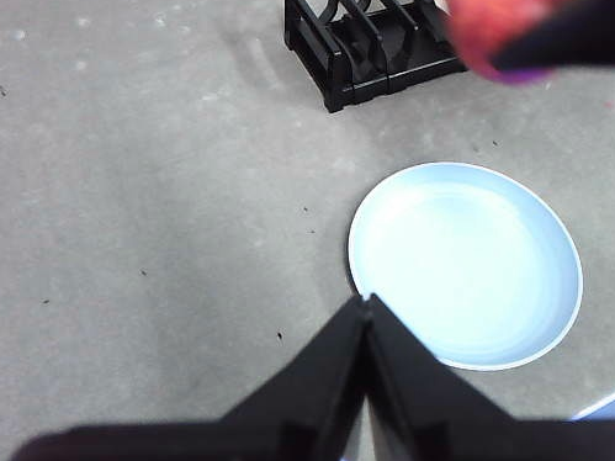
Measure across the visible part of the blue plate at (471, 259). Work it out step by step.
Physical size ≈ 19.8 cm
Edges: (377, 185), (561, 338)
Size in the image = √((561 − 377)² + (338 − 185)²) = 239 px
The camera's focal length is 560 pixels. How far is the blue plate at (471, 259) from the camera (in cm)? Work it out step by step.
Depth = focal length × physical size ÷ size in the image = 560 × 19.8 ÷ 239 = 46.4 cm
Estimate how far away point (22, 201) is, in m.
0.48
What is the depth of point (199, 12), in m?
0.65
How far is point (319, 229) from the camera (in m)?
0.50
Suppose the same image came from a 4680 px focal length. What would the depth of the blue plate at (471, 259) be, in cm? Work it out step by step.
Depth = focal length × physical size ÷ size in the image = 4680 × 19.8 ÷ 239 = 387.7 cm
